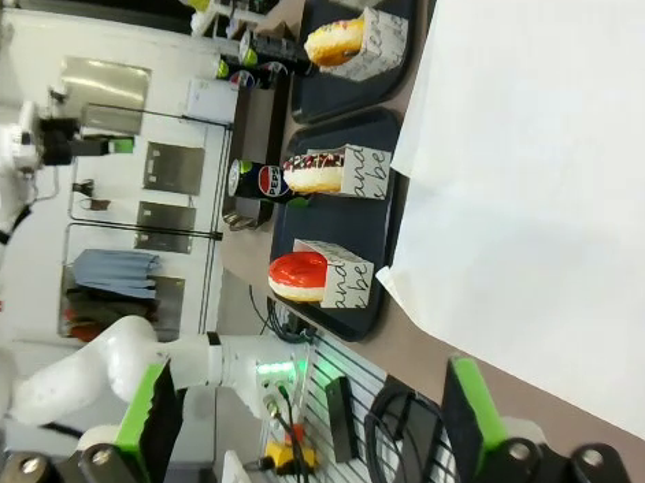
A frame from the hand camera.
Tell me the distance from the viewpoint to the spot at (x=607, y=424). The spot at (x=607, y=424) sits about 26.2cm away.
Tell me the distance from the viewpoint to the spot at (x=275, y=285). The spot at (x=275, y=285) sits about 55.7cm away.
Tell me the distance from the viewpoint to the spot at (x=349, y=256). The spot at (x=349, y=256) sits about 57.4cm away.
